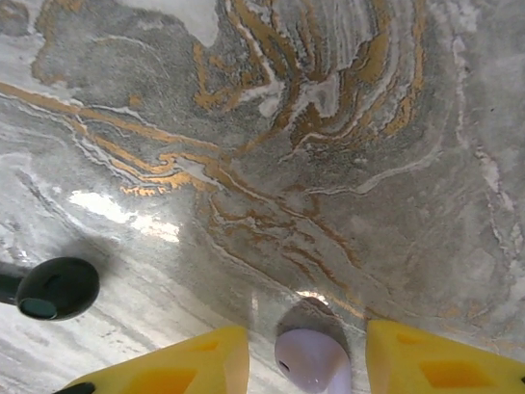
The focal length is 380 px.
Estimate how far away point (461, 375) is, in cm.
7.1
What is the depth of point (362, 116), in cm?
8.0
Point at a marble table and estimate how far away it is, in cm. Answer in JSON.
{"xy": [311, 111], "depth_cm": 7.9}
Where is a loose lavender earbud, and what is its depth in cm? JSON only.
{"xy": [311, 359], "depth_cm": 8.9}
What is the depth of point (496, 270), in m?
0.092
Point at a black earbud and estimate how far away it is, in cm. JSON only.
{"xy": [59, 289], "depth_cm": 8.0}
